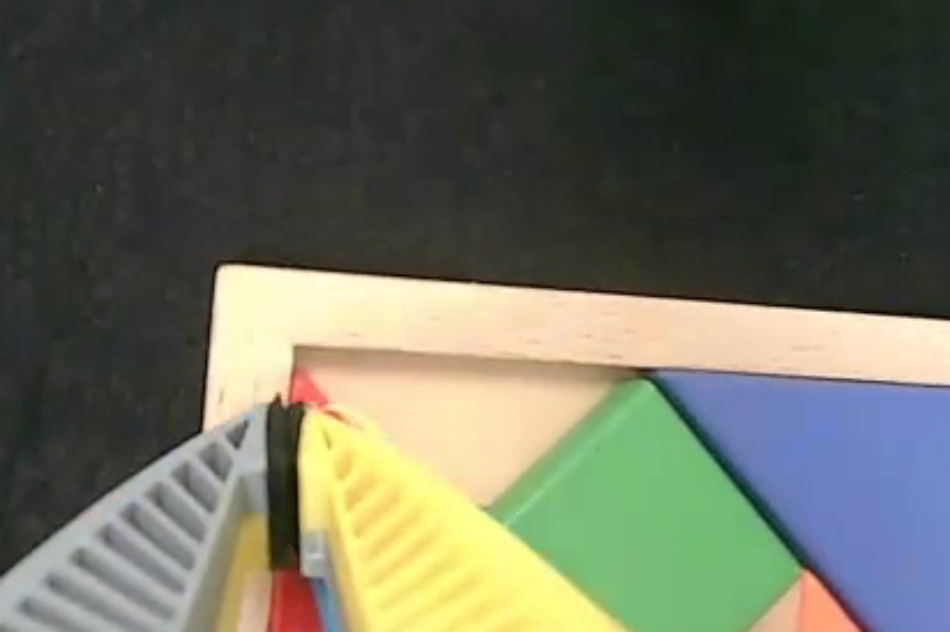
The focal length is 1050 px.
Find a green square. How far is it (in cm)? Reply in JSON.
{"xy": [642, 524], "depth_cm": 14.5}
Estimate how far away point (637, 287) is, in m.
0.155
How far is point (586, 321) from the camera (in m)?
0.150
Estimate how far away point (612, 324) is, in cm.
15.0
